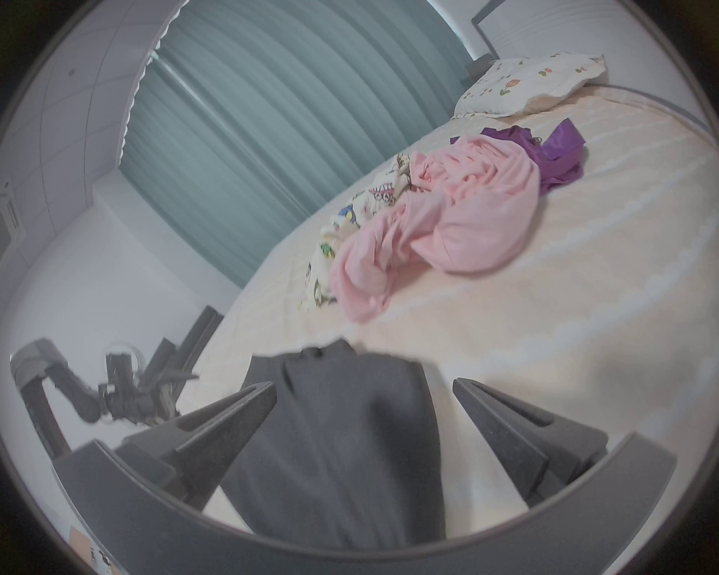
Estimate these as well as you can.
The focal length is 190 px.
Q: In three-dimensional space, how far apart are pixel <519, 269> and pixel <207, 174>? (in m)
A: 2.30
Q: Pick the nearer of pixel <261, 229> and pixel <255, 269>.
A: pixel <261, 229>
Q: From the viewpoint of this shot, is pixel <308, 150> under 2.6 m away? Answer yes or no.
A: Yes
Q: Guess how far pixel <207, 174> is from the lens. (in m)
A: 1.40
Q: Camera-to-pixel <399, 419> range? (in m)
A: 0.11
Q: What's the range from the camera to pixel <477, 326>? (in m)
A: 0.14
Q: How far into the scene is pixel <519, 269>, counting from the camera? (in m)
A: 0.14
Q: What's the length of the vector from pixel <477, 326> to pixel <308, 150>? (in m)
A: 1.62
